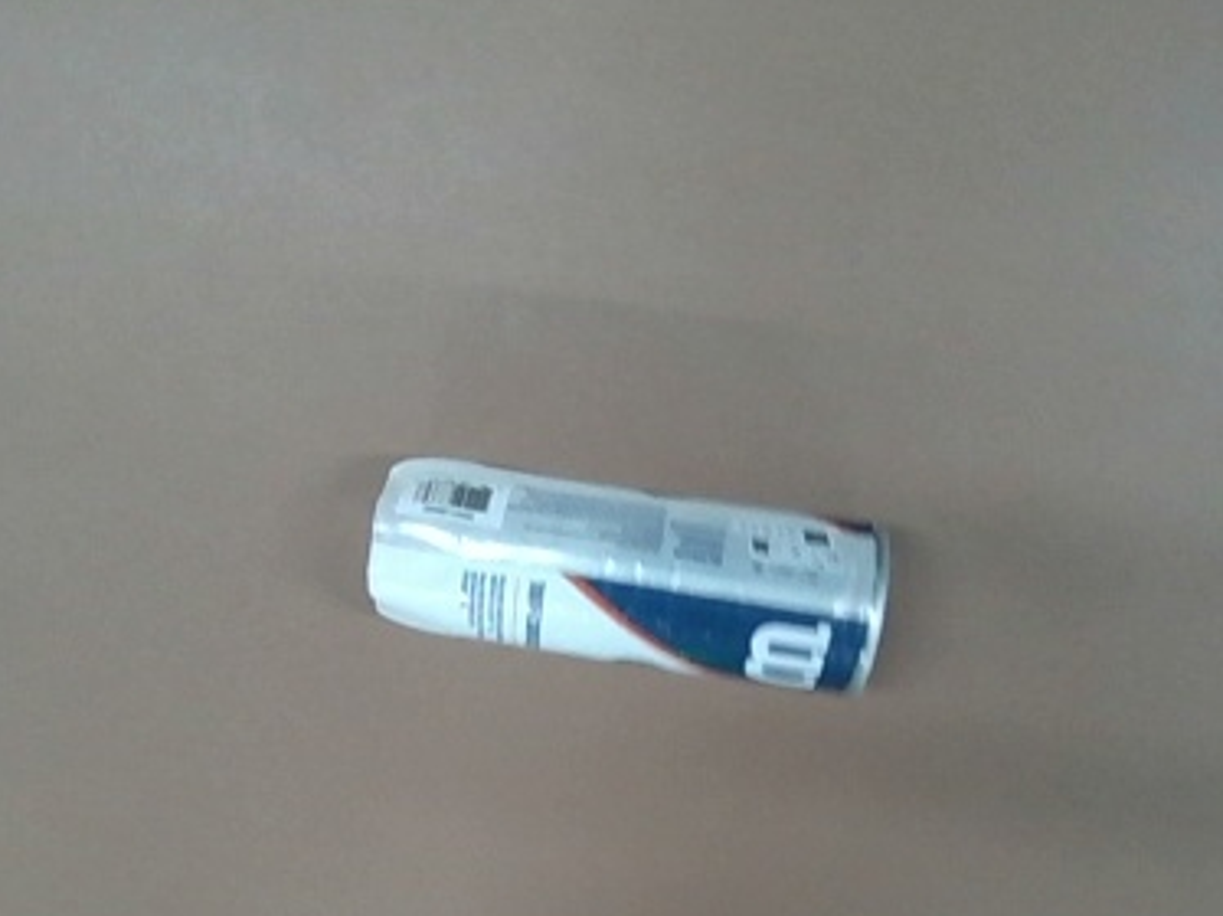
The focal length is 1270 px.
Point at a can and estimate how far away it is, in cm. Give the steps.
Position in the image: (691, 587)
Edge pixels: (370, 535), (884, 614)
Apparent size = √((884 − 370)² + (614 − 535)²) = 520 px
Actual size ≈ 21.1 cm
Depth = focal length × actual size ÷ apparent size = 1270 × 21.1 ÷ 520 = 51.5 cm
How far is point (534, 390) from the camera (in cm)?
57.1
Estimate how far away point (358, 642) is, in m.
0.61
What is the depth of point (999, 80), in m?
0.52
